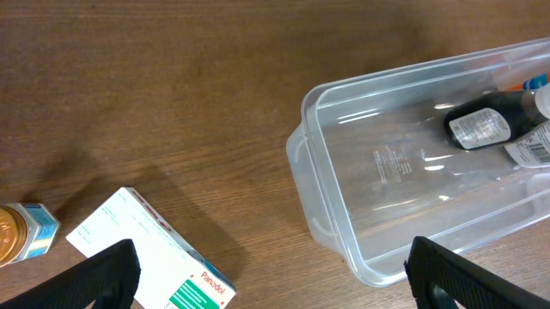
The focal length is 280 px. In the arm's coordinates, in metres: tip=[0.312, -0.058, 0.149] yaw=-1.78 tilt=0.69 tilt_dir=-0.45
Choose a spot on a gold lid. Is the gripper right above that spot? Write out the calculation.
Gold lid: at (14, 240)
Going straight down, the gripper lands at: (239, 229)
Error right in the picture ≈ -0.143 m
Error up in the picture ≈ -0.005 m
Picture right, in the arm's axes = (cos(yaw), sin(yaw)) = (cos(-1.78), sin(-1.78)) = (-0.208, -0.978)
Picture up, in the arm's axes = (-sin(yaw), cos(yaw)) = (0.978, -0.208)
Move = error right · picture right + error up · picture up = -0.143 · (-0.208, -0.978) + (-0.005) · (0.978, -0.208) = (0.025, 0.141) m
Target = tip + move = (0.312, -0.058) + (0.025, 0.141) = (0.337, 0.083) m
Distance to move = √(0.025² + 0.141²) = 0.143 m
Lined up (within 0.02 m)? 0.143 ≥ 0.02, so no
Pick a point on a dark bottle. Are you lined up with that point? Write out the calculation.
Dark bottle: at (487, 121)
Going straight down, the gripper lands at: (239, 229)
Error right in the picture ≈ 0.224 m
Error up in the picture ≈ 0.100 m
Picture right, in the arm's axes = (cos(yaw), sin(yaw)) = (cos(-1.78), sin(-1.78)) = (-0.208, -0.978)
Picture up, in the arm's axes = (-sin(yaw), cos(yaw)) = (0.978, -0.208)
Move = error right · picture right + error up · picture up = 0.224 · (-0.208, -0.978) + 0.100 · (0.978, -0.208) = (0.051, -0.240) m
Target = tip + move = (0.312, -0.058) + (0.051, -0.240) = (0.363, -0.298) m
Distance to move = √(0.051² + (-0.240)²) = 0.245 m
Lined up (within 0.02 m)? 0.245 ≥ 0.02, so no
